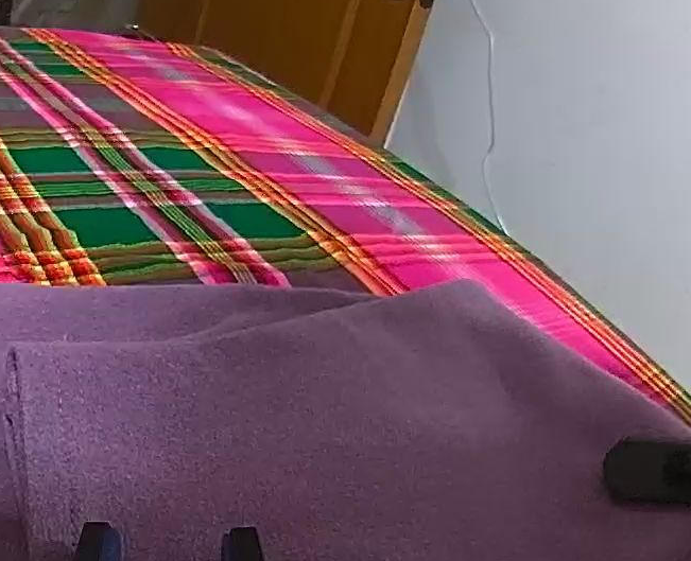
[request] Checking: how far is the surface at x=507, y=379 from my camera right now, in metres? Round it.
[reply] 0.22
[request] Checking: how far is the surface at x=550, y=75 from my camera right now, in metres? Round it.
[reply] 1.01
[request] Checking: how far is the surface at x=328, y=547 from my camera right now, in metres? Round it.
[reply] 0.13
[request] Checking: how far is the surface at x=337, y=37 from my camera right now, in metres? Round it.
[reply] 1.11
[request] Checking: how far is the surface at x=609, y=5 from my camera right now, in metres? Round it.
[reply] 0.92
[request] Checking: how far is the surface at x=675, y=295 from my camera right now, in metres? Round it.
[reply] 0.90
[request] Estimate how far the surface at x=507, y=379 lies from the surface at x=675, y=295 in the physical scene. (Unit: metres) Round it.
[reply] 0.81
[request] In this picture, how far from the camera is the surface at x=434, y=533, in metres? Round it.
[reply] 0.15
